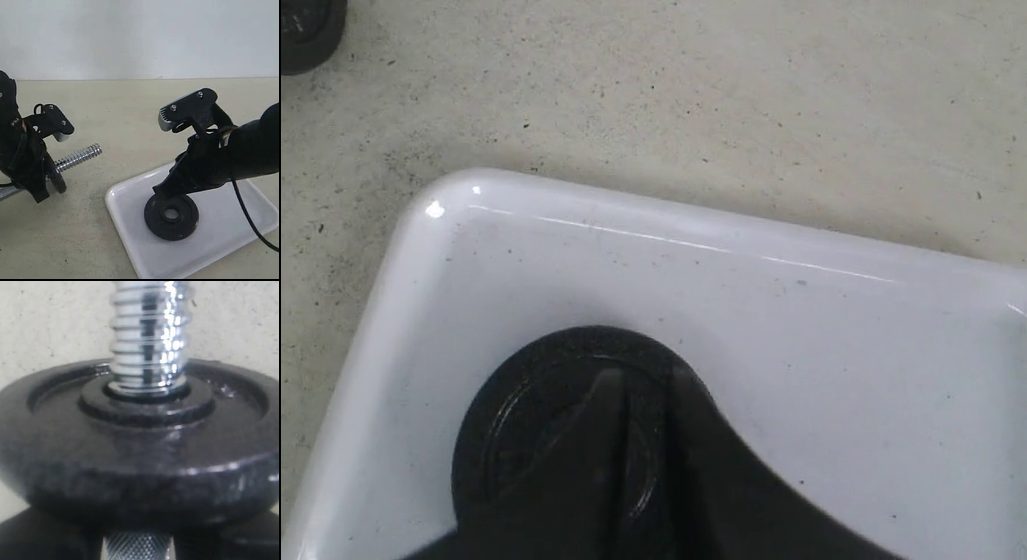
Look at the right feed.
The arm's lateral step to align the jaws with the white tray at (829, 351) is 6.8 cm right.
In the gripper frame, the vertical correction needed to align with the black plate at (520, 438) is 5.3 cm down.
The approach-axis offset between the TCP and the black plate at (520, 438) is 5.8 cm.
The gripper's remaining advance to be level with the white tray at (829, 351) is 8.7 cm.
